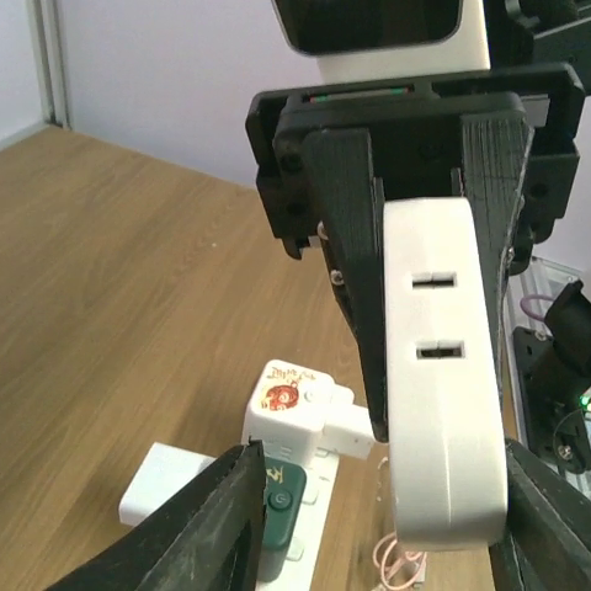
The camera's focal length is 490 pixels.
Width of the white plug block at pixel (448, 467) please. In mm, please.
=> 17 mm
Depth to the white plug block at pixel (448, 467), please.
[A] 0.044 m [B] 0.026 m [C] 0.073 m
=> C
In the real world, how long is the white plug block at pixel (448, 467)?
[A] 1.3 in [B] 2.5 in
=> B
